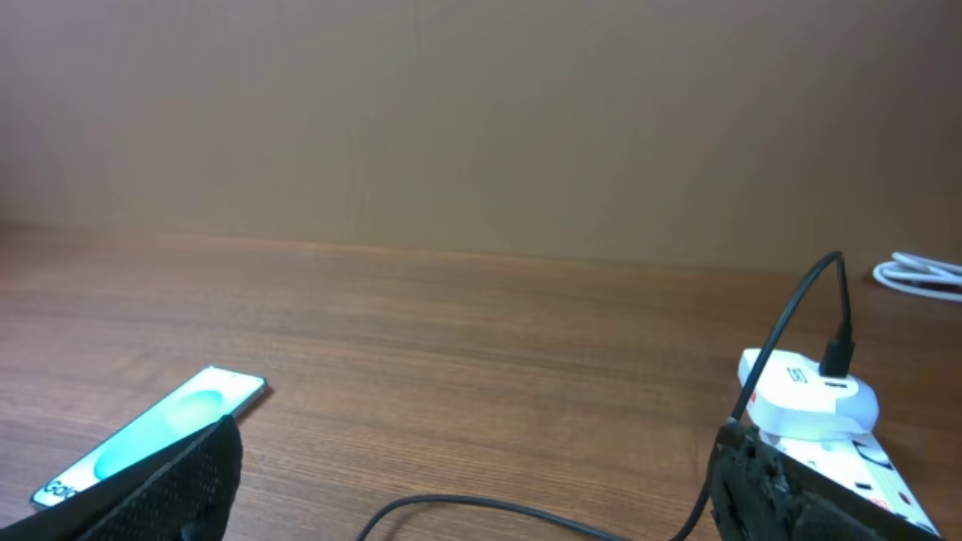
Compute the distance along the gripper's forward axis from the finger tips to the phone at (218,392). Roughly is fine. about 0.23 metres
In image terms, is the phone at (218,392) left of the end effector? yes
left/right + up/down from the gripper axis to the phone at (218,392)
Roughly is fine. left 0.20 metres / down 0.18 metres
